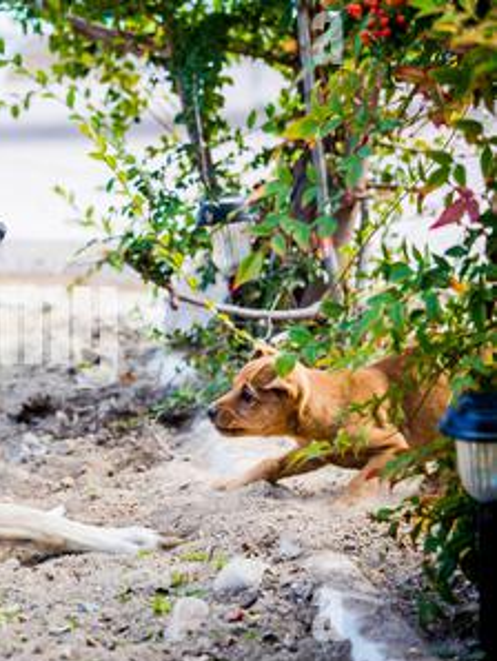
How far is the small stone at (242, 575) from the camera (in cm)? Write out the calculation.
Edges: (215, 577), (264, 577)
Physical size ≈ 12.5 cm
Size in the image = 264 - 215 = 49 px
Focal length ≈ 3110 px
Distance = focal length · physical size / size in the image = 3110 · 12.5 / 49 = 793.4 cm
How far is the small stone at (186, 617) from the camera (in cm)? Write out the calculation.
Edges: (167, 619), (207, 619)
Physical size ≈ 9.6 cm
Size in the image = 207 - 167 = 40 px
Distance = focal length · physical size / size in the image = 3110 · 9.6 / 40 = 746.4 cm
